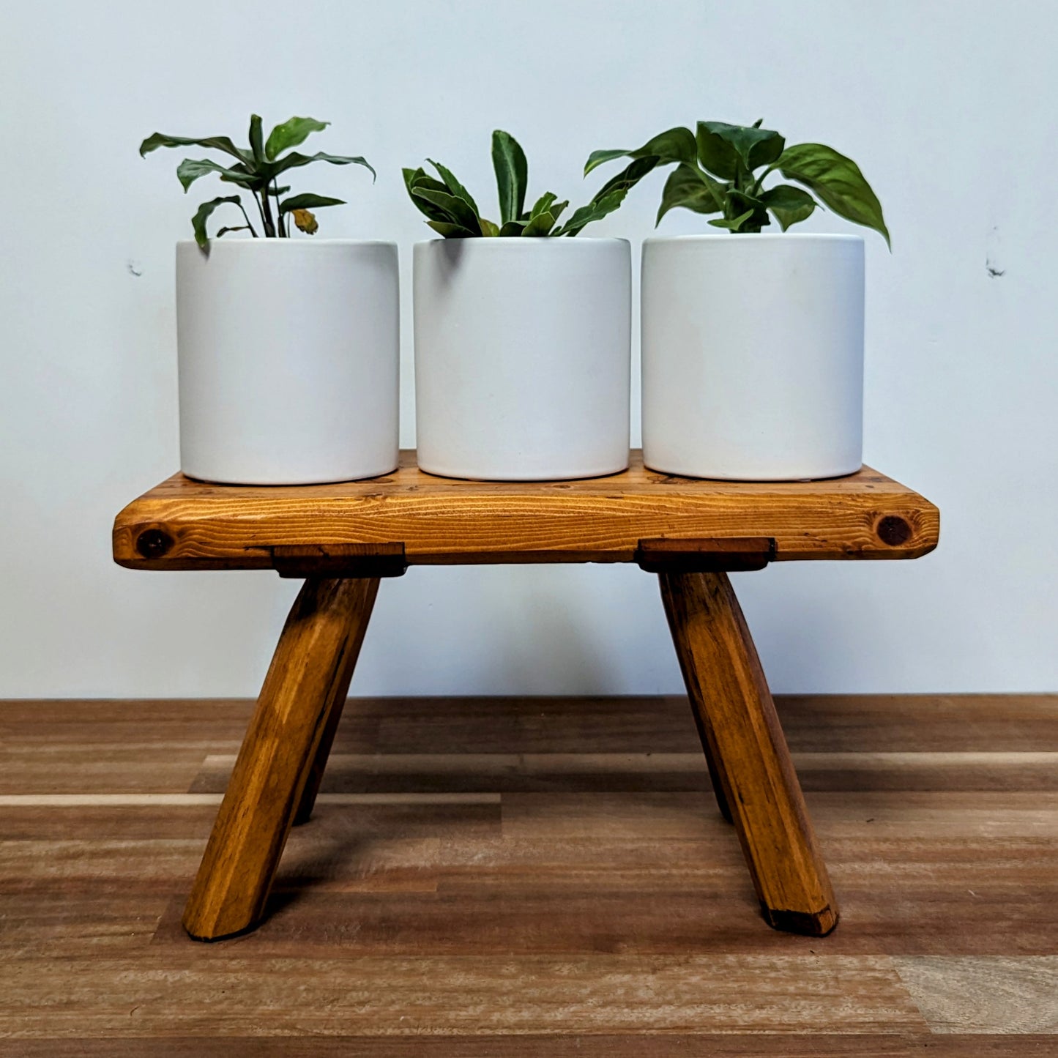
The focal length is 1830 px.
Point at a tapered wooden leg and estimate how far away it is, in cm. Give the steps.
Pixel: (749, 753)
Edge pixels: (689, 575), (810, 934)
Apparent size = √((810 - 689)² + (934 - 575)²) = 379 px
Real size ≈ 19.2 cm
Distance from the camera = focal length × real size / apparent size = 1830 × 19.2 / 379 = 92.7 cm
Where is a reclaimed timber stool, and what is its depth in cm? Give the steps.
Pixel: (513, 534)
Edge pixels: (120, 560), (932, 547)
Apparent size = √((932 - 120)² + (560 - 547)²) = 812 px
Real size ≈ 40.0 cm
Distance from the camera = focal length × real size / apparent size = 1830 × 40.0 / 812 = 90.1 cm
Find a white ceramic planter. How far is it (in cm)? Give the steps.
Pixel: (753, 356)
Edge pixels: (753, 236), (755, 479)
Apparent size = √((755 - 753)² + (479 - 236)²) = 243 px
Real size ≈ 12.2 cm
Distance from the camera = focal length × real size / apparent size = 1830 × 12.2 / 243 = 91.9 cm
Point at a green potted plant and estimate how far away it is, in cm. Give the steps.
Pixel: (280, 323)
Edge pixels: (251, 118), (308, 482)
Apparent size = √((308 - 251)² + (482 - 118)²) = 368 px
Real size ≈ 18.6 cm
Distance from the camera = focal length × real size / apparent size = 1830 × 18.6 / 368 = 92.5 cm
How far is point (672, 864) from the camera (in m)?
1.005
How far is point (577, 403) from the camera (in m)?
0.927
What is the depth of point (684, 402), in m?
0.929
